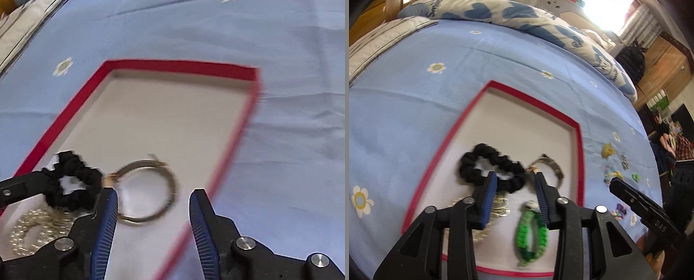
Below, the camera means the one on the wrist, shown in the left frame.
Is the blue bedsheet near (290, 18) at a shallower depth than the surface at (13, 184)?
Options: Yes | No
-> No
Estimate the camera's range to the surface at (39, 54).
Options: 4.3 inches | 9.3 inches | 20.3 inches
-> 20.3 inches
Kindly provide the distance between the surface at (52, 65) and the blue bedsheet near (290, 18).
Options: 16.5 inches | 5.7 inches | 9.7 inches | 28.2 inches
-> 16.5 inches
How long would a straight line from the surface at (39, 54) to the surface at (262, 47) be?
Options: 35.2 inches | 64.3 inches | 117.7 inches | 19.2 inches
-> 19.2 inches
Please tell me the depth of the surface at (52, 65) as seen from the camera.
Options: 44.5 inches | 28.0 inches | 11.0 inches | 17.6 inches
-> 17.6 inches
